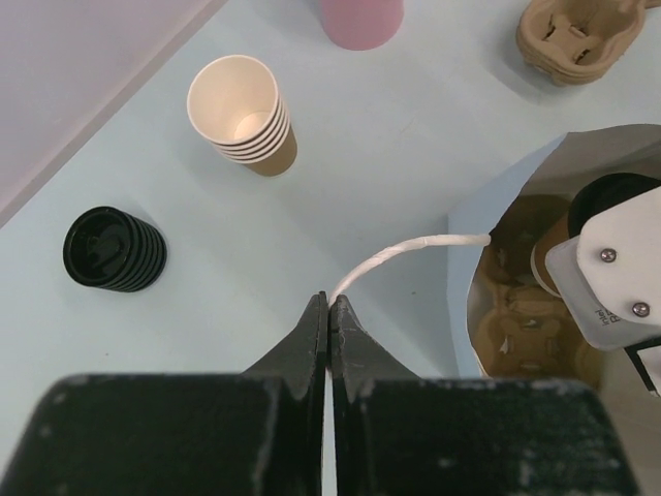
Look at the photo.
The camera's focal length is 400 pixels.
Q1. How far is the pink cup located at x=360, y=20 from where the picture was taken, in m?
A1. 0.459 m.

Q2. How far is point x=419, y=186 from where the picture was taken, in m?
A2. 0.472 m.

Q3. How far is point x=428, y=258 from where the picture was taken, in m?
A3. 0.459 m.

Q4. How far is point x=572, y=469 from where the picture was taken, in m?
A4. 0.030 m.

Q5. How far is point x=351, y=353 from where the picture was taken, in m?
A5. 0.087 m.

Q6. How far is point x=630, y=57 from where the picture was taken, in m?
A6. 0.460 m.

